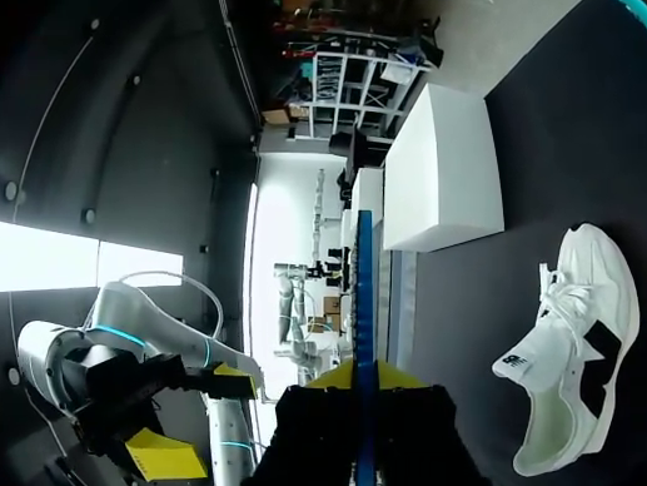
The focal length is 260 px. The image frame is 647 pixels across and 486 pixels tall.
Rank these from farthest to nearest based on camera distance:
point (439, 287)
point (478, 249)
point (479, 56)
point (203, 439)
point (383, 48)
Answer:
1. point (203, 439)
2. point (383, 48)
3. point (479, 56)
4. point (439, 287)
5. point (478, 249)

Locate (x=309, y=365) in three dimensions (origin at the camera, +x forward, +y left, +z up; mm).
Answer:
(1635, 114, -813)

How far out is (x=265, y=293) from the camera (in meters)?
4.828

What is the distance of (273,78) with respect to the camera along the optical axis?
295.4 centimetres

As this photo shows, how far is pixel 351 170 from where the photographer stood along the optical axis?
3.426 meters

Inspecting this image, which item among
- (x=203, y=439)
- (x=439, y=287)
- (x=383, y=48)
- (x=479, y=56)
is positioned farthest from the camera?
(x=203, y=439)

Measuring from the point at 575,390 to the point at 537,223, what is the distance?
267 millimetres

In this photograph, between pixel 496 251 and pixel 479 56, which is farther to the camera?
pixel 479 56

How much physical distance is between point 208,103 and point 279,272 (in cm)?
345.9

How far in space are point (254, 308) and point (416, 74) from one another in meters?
4.676

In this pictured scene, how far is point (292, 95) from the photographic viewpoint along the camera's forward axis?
11.459 feet

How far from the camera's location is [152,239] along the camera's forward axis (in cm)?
301.4

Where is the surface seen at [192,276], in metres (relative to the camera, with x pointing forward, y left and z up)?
(4.121, 2.292, -0.517)

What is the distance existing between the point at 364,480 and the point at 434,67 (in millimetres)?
3362

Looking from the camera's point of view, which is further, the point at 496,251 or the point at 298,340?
the point at 298,340

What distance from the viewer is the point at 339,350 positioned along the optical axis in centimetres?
427.0

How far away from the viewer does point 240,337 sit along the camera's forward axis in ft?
15.021

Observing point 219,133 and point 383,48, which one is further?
point 219,133

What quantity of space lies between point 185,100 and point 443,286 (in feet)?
13.654

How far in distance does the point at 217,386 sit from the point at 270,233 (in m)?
4.857

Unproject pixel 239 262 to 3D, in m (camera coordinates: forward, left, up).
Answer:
(4.719, 1.570, -0.335)

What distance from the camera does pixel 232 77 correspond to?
364.8 centimetres

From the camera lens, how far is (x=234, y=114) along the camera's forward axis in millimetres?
4245
